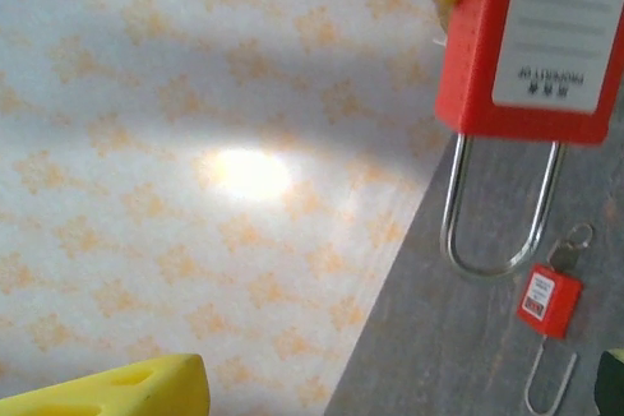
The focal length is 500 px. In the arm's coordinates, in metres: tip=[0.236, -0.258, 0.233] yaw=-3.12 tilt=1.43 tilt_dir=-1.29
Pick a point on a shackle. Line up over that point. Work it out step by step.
Shackle: at (499, 220)
Where the gripper would land: right of the image
Gap right in the image ≈ -0.191 m
Gap up in the image ≈ 0.308 m
Image right, in the arm's axes = (cos(yaw), sin(yaw)) = (cos(-3.12), sin(-3.12)) = (-1.000, -0.022)
Image up, in the arm's axes = (-sin(yaw), cos(yaw)) = (0.022, -1.000)
Move = gap right × image right + gap up × image up = -0.191 × (-1.000, -0.022) + 0.308 × (0.022, -1.000) = (0.198, -0.304) m
New position = tip + move = (0.236, -0.258) + (0.198, -0.304) = (0.434, -0.562) m
Length of the move = √(0.198² + (-0.304)²) = 0.363 m
Lined up before the move (within 0.02 m)? 0.363 ≥ 0.02, so no
